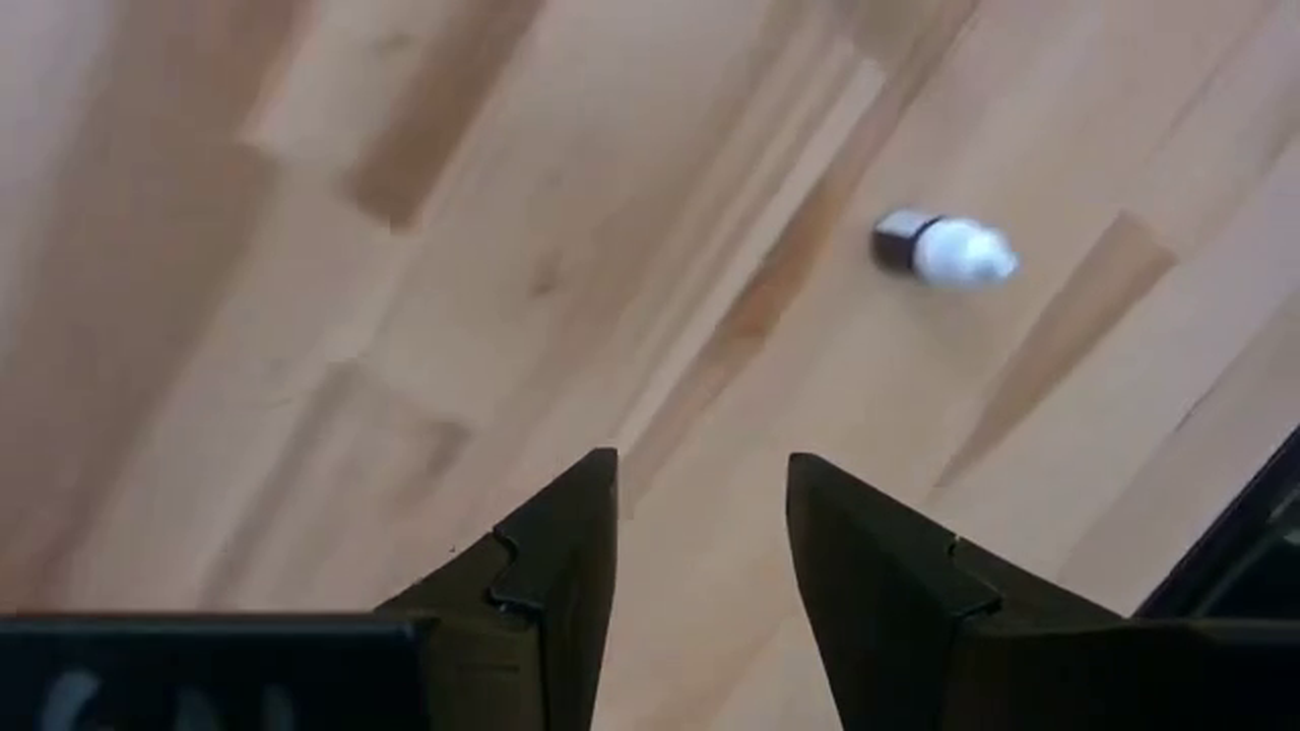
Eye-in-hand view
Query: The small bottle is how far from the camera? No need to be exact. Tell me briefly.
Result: Roughly 17 cm.
